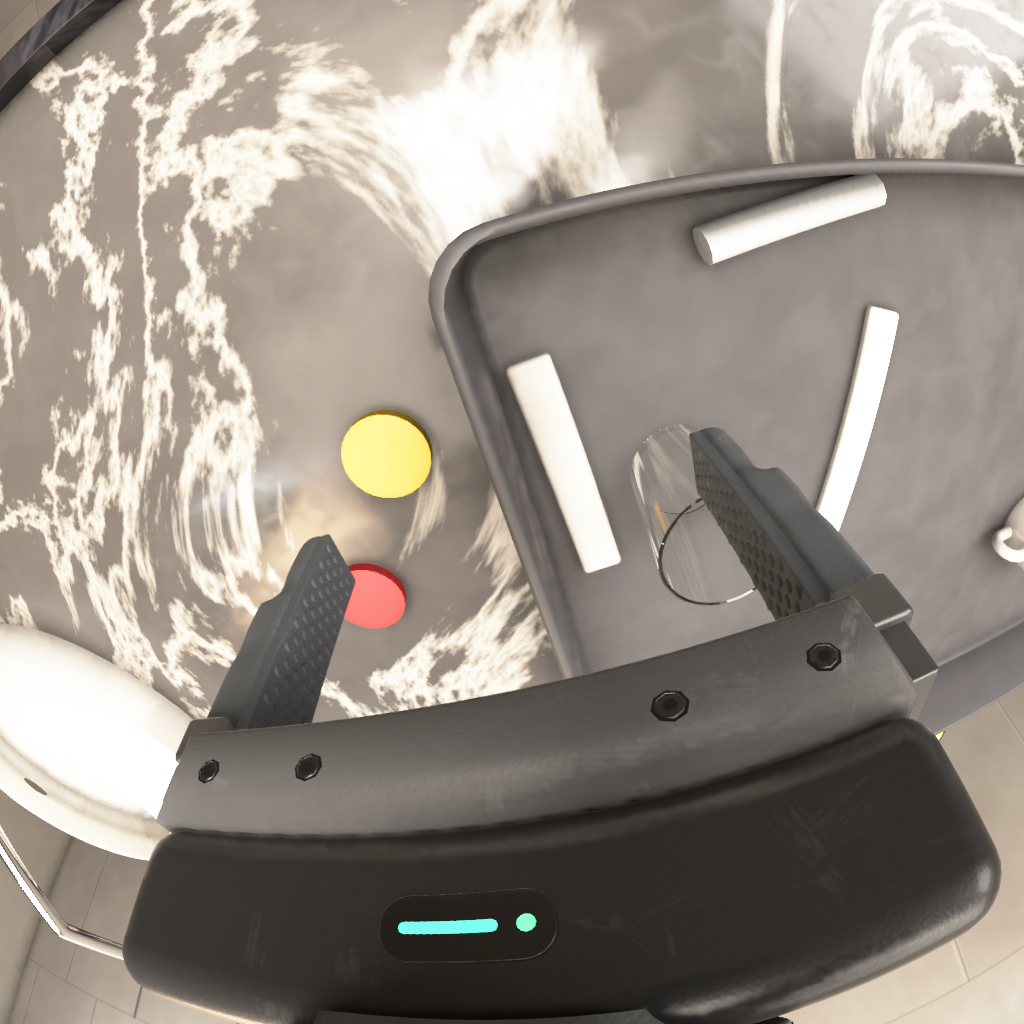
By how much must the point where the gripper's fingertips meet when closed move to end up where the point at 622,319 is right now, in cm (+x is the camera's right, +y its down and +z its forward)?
(6.1, -10.5, 11.5)

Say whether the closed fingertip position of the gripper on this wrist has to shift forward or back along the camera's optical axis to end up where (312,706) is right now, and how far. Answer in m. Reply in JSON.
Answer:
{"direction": "back", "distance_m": 0.035}

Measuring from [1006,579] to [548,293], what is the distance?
56.6 centimetres

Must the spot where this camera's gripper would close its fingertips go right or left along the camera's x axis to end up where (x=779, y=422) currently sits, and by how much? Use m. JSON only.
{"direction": "right", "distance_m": 0.170}

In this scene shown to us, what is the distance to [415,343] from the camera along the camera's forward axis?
28.3 cm

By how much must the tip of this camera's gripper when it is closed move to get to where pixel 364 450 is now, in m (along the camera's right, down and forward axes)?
(-0.088, -0.037, 0.151)

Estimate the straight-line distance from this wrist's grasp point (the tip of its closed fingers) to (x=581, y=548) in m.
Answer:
0.190

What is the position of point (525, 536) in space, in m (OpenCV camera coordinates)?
(0.006, 0.011, 0.246)

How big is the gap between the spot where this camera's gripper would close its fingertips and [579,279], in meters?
0.165

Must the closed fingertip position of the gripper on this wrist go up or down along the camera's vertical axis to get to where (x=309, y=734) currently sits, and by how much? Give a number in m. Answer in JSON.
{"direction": "down", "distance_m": 0.034}

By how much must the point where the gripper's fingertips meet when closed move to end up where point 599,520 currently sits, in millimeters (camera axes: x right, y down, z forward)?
(55, 5, 172)

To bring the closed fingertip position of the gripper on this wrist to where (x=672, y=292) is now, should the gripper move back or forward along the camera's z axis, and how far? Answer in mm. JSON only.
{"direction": "forward", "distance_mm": 107}

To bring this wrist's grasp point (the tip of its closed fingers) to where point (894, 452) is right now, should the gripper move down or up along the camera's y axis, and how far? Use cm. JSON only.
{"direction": "up", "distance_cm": 4.3}

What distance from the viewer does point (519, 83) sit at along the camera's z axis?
0.208 metres

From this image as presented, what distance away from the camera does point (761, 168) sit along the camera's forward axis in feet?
0.521

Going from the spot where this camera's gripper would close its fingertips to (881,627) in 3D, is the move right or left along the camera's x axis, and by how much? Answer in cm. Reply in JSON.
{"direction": "right", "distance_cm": 6.0}

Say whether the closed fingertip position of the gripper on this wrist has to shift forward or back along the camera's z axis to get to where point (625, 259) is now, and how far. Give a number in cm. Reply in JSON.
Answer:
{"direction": "forward", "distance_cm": 9.8}

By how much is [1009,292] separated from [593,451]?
353 millimetres

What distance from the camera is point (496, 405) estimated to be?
0.268 metres

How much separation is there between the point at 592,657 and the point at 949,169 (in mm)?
401
